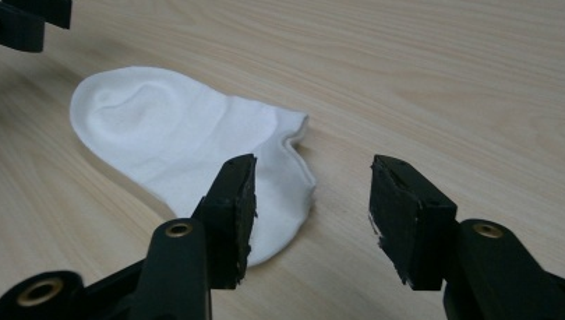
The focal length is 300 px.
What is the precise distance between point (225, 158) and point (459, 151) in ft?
0.438

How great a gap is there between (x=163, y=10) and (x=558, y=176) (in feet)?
1.132

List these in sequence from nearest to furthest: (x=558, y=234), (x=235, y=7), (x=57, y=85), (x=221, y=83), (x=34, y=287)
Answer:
(x=34, y=287) < (x=558, y=234) < (x=221, y=83) < (x=57, y=85) < (x=235, y=7)

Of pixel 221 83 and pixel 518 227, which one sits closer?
pixel 518 227

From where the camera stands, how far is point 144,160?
0.191 m

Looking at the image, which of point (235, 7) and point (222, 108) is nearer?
point (222, 108)

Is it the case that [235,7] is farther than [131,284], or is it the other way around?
[235,7]

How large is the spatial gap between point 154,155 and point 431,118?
174 millimetres

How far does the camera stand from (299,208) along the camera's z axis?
0.156m

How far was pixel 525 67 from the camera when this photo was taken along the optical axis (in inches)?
7.75

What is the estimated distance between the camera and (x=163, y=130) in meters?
0.201

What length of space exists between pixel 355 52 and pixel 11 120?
0.897 ft

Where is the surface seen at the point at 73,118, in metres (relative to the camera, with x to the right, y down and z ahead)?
(-0.145, -0.029, 0.210)

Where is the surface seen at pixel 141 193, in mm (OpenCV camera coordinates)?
(-84, 20, 182)

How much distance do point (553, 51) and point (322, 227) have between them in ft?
0.662

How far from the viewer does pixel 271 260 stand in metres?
0.148

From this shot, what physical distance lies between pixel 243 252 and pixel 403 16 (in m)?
0.247

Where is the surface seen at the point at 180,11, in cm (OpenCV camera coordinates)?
(-10.2, -14.8, 30.3)

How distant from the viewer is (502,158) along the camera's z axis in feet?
0.530

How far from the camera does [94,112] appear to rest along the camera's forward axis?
215 millimetres

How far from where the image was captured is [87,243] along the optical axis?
0.549 feet

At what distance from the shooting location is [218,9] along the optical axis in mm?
295

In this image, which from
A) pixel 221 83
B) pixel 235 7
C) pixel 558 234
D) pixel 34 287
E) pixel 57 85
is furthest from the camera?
pixel 235 7
